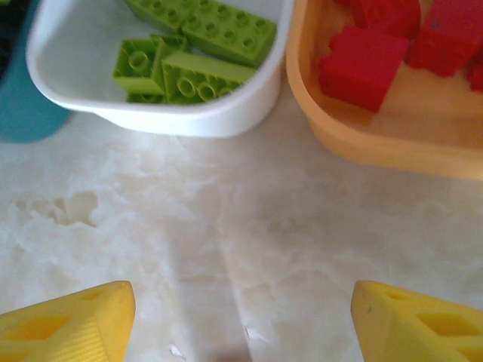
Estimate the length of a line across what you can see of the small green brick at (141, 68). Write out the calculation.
Physical size ≈ 3.8 cm
Endpoints: (136, 94), (149, 39)
Size in the image = √((149 - 136)² + (94 - 39)²) = 57 px
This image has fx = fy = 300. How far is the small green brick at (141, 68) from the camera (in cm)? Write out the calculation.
Depth = focal length × physical size / size in the image = 300 × 3.8 / 57 = 20.0 cm
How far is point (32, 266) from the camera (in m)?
0.224
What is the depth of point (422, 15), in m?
0.199
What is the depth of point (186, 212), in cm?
20.8
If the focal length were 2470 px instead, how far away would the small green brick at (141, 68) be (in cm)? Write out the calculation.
Depth = focal length × physical size / size in the image = 2470 × 3.8 / 57 = 164.7 cm
